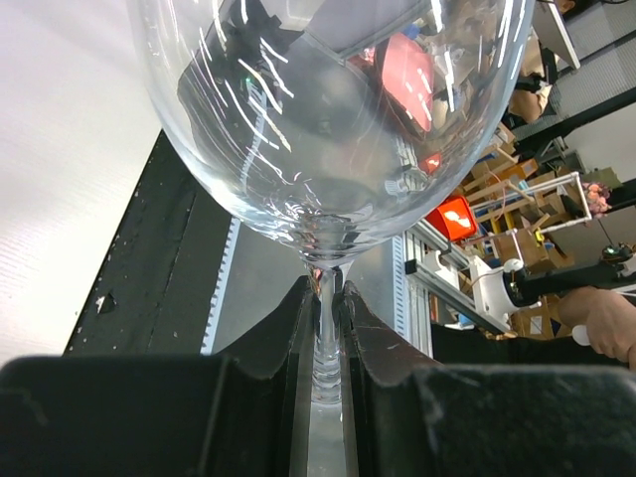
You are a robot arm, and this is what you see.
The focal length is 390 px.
Depth-wise, which is further back, the surface at (279, 360) or the surface at (22, 255)?
Answer: surface at (22, 255)
How far from the camera would you say the surface at (348, 66) is? Report lengths in inches. Just the number.
Answer: 3.2
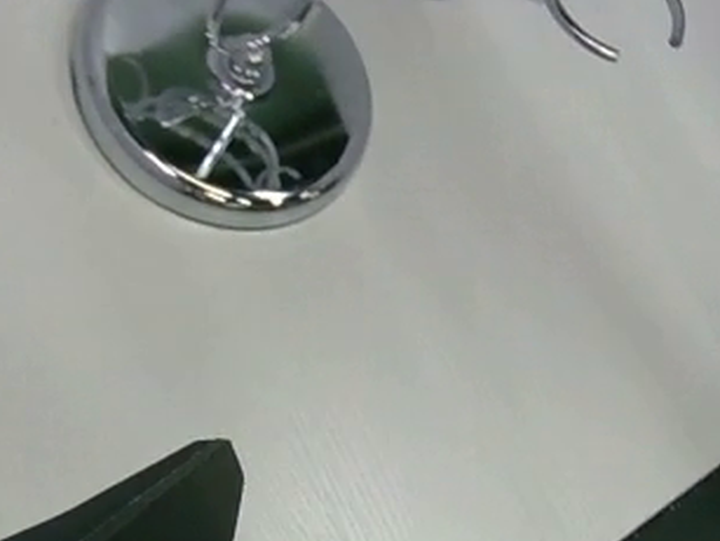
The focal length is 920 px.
Depth-wise, which is further back, the surface at (12, 204) or the surface at (625, 228)?
Answer: surface at (625, 228)
How far from the camera would you say the surface at (132, 385) is? Report lengths in inches. Just the number.
Answer: 16.4
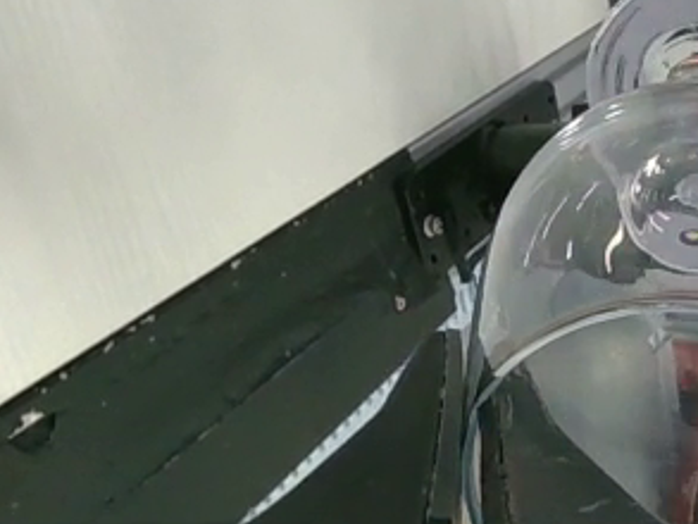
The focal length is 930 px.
Depth-wise, which is further back, the surface at (232, 196) or the surface at (551, 463)?
Answer: surface at (232, 196)
How far from the camera would you say the surface at (456, 420) is? Report lengths in inches. Just the number.
Answer: 4.3
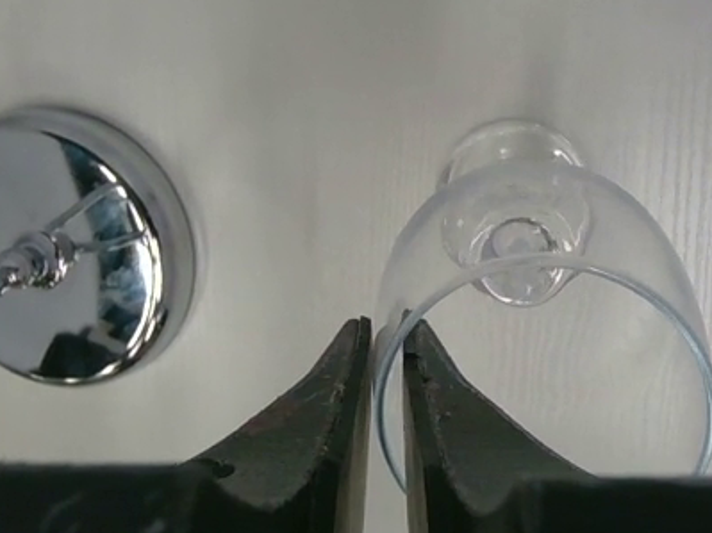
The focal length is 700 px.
Depth-wise, which is further back, the surface at (257, 2) or the surface at (81, 312)?
Answer: surface at (81, 312)
How far from the camera would you say the surface at (538, 385) is? Report lengths in inches. Just the number.
Answer: 13.0
